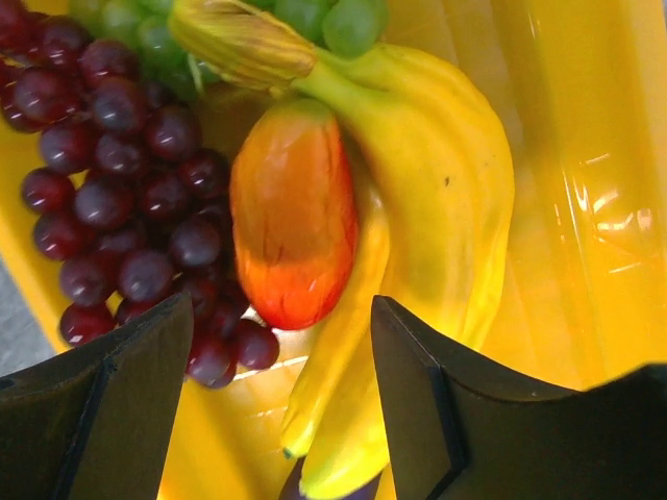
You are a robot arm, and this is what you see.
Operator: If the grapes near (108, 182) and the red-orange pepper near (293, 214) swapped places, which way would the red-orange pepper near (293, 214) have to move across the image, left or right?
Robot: Left.
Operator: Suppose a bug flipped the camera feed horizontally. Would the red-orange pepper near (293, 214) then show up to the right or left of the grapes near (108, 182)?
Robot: Left.
